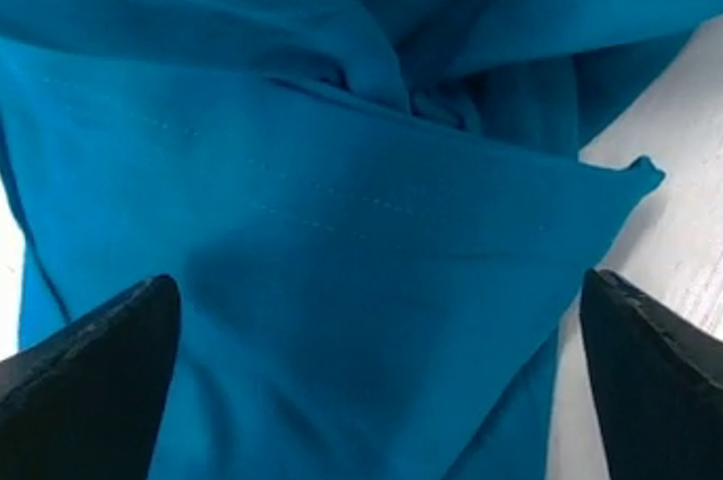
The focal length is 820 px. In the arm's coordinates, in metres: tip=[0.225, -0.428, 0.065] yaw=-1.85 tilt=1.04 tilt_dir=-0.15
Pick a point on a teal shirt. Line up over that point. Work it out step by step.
Teal shirt: pixel (310, 251)
Going straight down, the gripper lands at: (387, 288)
Error right in the image ~ -0.012 m
Error up in the image ~ 0.006 m
Image right, in the arm's axes = (cos(yaw), sin(yaw)) = (cos(-1.85), sin(-1.85)) = (-0.276, -0.961)
Image up, in the arm's axes = (-sin(yaw), cos(yaw)) = (0.961, -0.276)
Move = error right * image right + error up * image up = -0.012 * (-0.276, -0.961) + 0.006 * (0.961, -0.276) = (0.009, 0.010) m
Goal = tip + move = (0.225, -0.428) + (0.009, 0.010) = (0.234, -0.418) m
Distance to move = sqrt(0.009**2 + 0.010**2) = 0.013 m
Lined up before moving (within 0.02 m)? 0.013 < 0.02, so yes
